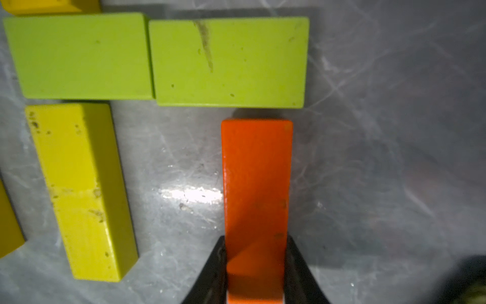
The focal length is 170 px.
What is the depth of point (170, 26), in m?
0.06
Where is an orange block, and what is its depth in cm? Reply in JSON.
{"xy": [257, 171], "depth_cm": 6.9}
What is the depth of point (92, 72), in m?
0.07
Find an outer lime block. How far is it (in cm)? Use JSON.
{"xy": [223, 62], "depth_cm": 6.5}
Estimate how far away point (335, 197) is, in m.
0.09
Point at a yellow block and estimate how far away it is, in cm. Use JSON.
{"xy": [71, 129], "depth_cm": 7.6}
